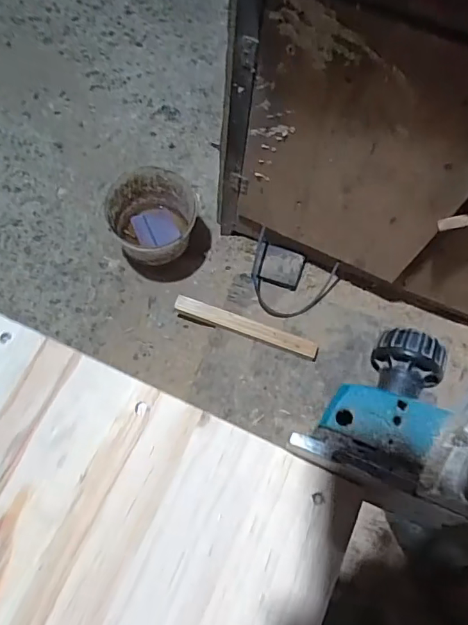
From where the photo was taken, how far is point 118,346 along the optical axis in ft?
3.777

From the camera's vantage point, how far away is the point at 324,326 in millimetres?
1168

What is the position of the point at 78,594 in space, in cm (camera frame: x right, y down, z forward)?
(-7.5, 13.7, 23.3)

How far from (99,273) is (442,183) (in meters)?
0.806

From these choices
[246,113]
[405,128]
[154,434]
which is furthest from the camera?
[246,113]

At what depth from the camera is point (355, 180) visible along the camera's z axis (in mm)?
861

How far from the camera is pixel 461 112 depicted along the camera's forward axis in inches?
25.63

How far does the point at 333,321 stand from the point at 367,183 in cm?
40.3

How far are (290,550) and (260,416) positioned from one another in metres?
0.847

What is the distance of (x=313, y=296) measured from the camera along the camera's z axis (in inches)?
46.69

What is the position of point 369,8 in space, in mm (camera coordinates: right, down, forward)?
(164, -367, 581)

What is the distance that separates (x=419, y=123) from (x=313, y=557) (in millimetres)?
633

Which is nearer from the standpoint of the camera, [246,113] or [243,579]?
[243,579]

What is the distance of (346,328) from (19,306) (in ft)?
2.598

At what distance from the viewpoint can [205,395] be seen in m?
1.094

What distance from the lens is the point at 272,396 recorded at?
1105 mm

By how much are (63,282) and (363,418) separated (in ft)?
3.496

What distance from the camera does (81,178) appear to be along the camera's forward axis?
1.293 m

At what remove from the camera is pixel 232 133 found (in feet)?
2.988

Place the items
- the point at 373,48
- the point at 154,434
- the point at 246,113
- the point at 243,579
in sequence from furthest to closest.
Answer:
the point at 246,113 > the point at 373,48 > the point at 154,434 > the point at 243,579

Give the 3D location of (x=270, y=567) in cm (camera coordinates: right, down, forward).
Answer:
(1.9, 12.8, 24.2)

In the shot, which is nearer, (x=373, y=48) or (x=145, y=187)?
(x=373, y=48)

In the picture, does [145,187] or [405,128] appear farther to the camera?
[145,187]
